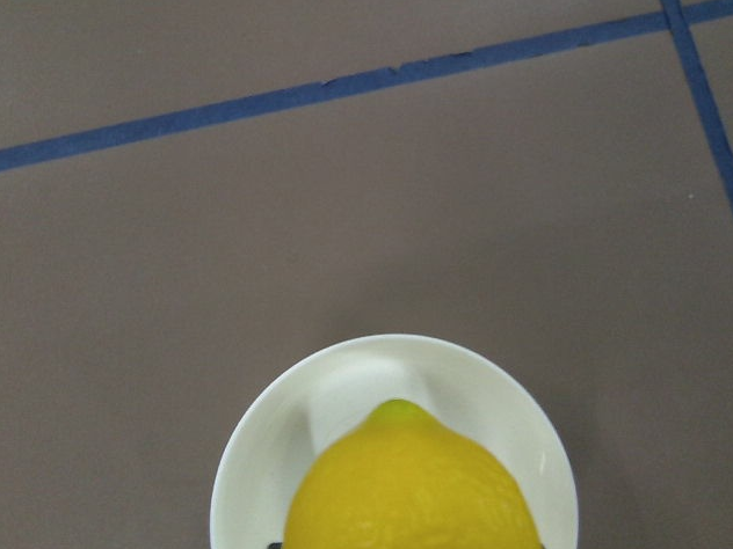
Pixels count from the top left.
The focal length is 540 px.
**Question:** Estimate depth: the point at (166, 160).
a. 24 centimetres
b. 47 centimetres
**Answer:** a

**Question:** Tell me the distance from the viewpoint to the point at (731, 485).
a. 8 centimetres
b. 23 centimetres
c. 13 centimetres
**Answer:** b

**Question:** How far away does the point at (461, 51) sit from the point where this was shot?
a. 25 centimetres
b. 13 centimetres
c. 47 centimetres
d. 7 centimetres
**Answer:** a

